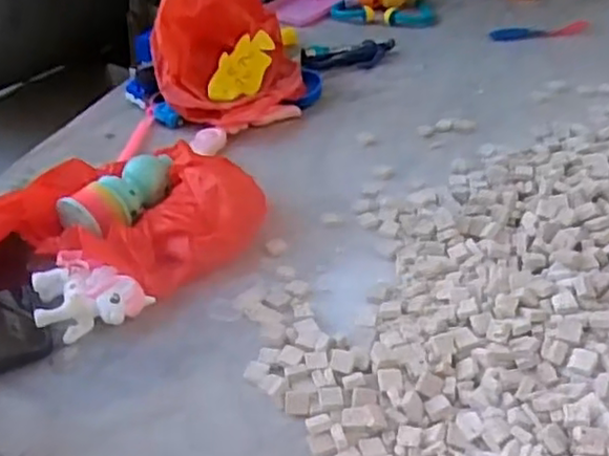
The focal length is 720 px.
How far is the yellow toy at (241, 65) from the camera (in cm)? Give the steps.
Opposite edges: (259, 29), (227, 101)
Physical size ≈ 8.8 cm
Apparent size = √((259 − 227)² + (101 − 29)²) = 79 px
Distance from the camera = focal length × physical size / apparent size = 720 × 8.8 / 79 = 80.2 cm
